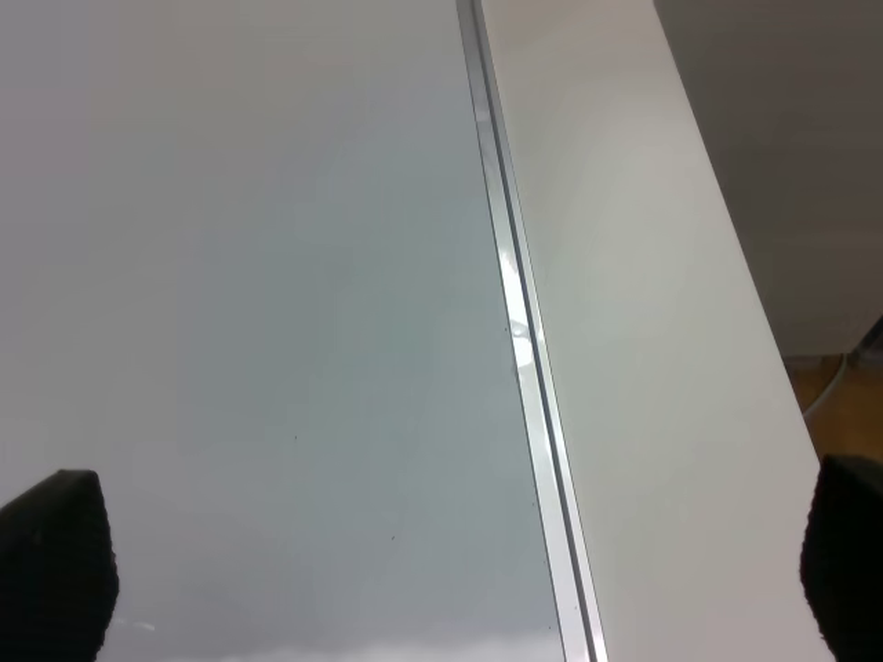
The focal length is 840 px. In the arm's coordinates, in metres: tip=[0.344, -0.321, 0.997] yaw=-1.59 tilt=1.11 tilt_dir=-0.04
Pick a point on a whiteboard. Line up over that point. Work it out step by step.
Whiteboard: pixel (249, 275)
Going straight down, the gripper lands: below the image
Offset right in the image ≈ -0.095 m
Offset up in the image ≈ 0.291 m
Image right, in the arm's axes = (cos(yaw), sin(yaw)) = (cos(-1.59), sin(-1.59)) = (-0.019, -1.000)
Image up, in the arm's axes = (-sin(yaw), cos(yaw)) = (1.000, -0.019)
Move = offset right * image right + offset up * image up = -0.095 * (-0.019, -1.000) + 0.291 * (1.000, -0.019) = (0.293, 0.089) m
New position = tip + move = (0.344, -0.321) + (0.293, 0.089) = (0.637, -0.232) m
Distance to move = sqrt(0.293^2 + 0.089^2) = 0.306 m
Lined up already (within 0.02 m)? 0.306 >= 0.02, so no
